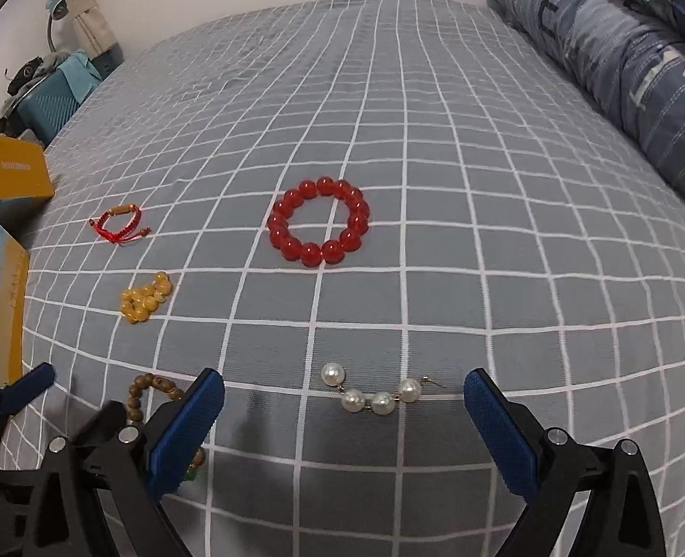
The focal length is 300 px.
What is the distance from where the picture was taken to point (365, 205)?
0.642 ft

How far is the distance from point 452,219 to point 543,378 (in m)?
0.118

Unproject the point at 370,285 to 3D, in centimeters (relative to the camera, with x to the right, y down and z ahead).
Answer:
(1.6, 0.4, 17.0)

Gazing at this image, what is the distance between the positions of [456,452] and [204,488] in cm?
13.2

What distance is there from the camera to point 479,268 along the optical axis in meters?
0.169

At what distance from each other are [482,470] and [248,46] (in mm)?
854

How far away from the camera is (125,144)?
353mm

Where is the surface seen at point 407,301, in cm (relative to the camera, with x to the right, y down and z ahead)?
(3.6, 1.3, 16.3)

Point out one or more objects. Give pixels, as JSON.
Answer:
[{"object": "red bead bracelet", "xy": [319, 220]}, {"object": "short pearl strand", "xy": [383, 404]}]

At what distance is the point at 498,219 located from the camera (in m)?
0.188

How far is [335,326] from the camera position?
0.521ft

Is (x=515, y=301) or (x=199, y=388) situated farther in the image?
(x=515, y=301)

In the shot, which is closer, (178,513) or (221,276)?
(178,513)

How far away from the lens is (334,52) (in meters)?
0.445

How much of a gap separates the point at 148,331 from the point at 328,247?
13.3 cm

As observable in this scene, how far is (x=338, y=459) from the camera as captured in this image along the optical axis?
0.124 meters

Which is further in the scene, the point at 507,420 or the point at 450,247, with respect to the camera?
the point at 450,247

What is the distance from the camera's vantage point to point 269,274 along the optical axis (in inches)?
7.15
